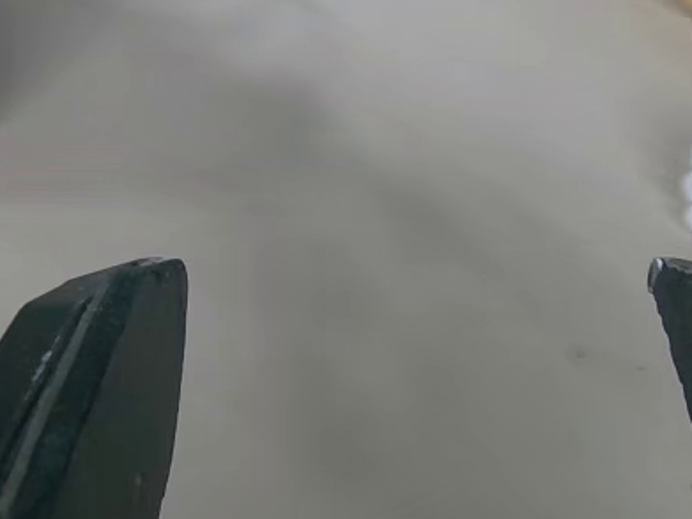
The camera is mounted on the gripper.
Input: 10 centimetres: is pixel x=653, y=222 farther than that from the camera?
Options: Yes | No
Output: Yes
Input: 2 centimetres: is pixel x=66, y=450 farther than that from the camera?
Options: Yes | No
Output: Yes
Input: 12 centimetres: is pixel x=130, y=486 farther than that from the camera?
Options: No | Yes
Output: No
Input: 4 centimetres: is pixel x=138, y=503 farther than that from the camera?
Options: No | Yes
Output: Yes
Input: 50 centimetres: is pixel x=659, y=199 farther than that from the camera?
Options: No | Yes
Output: No
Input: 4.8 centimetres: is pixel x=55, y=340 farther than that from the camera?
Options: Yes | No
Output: Yes
